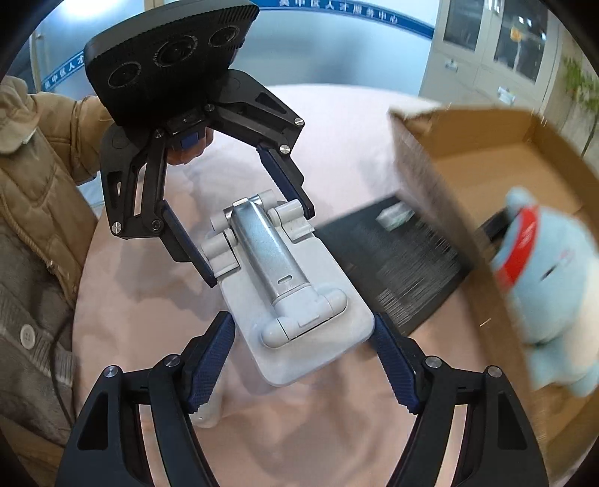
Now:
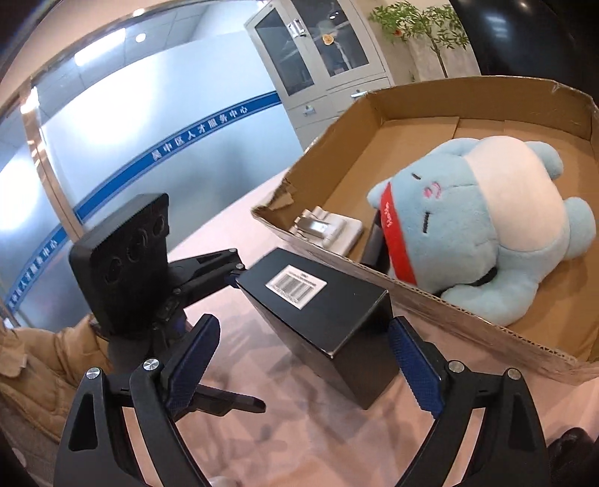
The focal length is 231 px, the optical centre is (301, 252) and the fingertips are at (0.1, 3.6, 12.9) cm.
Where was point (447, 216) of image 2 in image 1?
[561, 286]
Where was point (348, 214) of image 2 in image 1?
[458, 187]
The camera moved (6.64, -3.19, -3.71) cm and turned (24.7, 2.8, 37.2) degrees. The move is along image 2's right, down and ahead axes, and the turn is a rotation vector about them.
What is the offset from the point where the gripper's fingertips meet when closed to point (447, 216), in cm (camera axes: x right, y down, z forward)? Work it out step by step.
Same point in image 1: (561, 286)
Lens distortion: too large to triangulate
Estimated depth: about 12.9 cm
Right of the camera: about 9.6 cm
Down from the camera: about -2.3 cm
Offset = (right, down, depth) - fingertips = (9.6, -2.3, 12.9) - (0.1, 3.6, 12.9) = (9.5, -5.9, 0.0) cm
Would closing now pinch that exact spot? no
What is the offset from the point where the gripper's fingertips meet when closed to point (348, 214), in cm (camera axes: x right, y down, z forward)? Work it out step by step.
Same point in image 1: (458, 187)
Lens distortion: too large to triangulate
Estimated depth: about 31.6 cm
Right of the camera: about 6.7 cm
Down from the camera: about -5.2 cm
Offset = (right, down, depth) - fingertips = (6.7, -5.2, 31.6) - (0.1, 3.6, 12.9) = (6.6, -8.8, 18.7) cm
Would closing now pinch that exact spot? no
